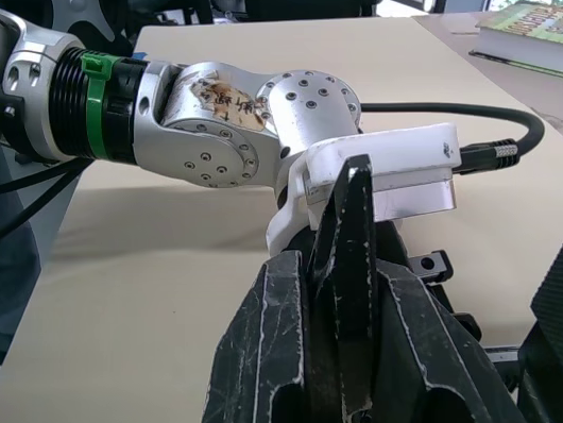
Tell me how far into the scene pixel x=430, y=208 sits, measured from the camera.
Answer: That's 11.2 centimetres.
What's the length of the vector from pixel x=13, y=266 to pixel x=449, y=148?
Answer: Just about 89.2 centimetres.
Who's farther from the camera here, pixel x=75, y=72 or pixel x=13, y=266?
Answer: Pixel x=13, y=266 is further.
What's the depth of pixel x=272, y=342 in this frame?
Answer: Roughly 6.2 centimetres from the viewpoint.
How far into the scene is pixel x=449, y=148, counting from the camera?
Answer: Looks like 11.0 centimetres.
